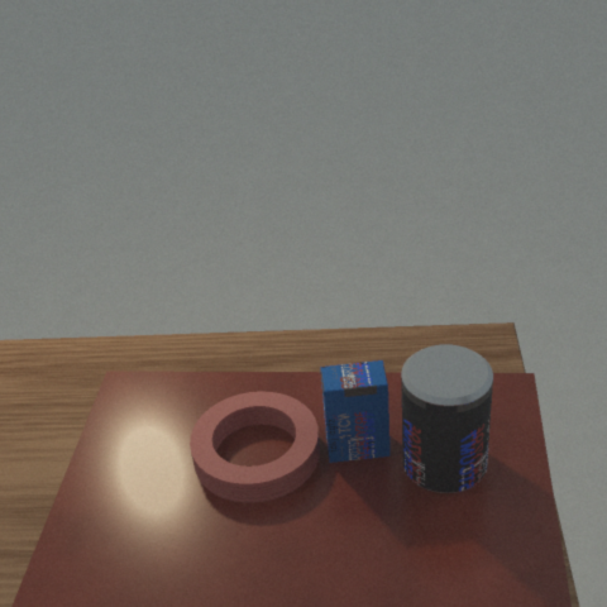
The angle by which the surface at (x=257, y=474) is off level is 0°.
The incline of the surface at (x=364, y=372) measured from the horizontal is 0°.
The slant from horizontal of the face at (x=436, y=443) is 90°.
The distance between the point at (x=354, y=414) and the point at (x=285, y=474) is 7.9 centimeters.
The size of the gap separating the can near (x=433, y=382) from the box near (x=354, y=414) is 1.2 centimeters.
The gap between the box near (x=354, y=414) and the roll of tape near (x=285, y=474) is 0.7 centimeters.
